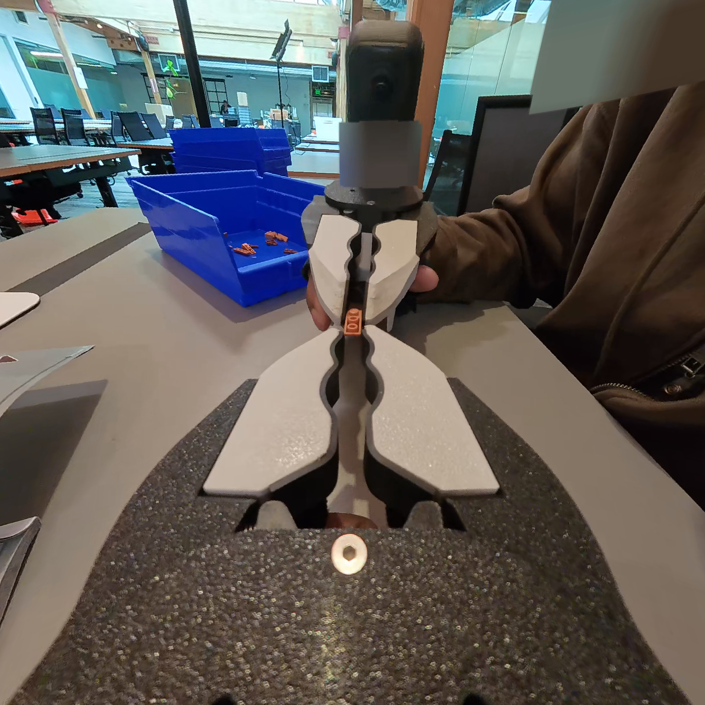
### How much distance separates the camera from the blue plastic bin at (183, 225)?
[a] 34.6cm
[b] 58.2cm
[a] 34.6cm

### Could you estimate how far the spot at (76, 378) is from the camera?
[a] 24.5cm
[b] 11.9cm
[a] 24.5cm

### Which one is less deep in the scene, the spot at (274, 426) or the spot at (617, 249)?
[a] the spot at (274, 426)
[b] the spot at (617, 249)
[a] the spot at (274, 426)

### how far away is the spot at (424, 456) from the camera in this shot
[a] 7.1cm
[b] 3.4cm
[a] 7.1cm

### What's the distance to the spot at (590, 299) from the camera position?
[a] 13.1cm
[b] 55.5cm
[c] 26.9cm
[c] 26.9cm

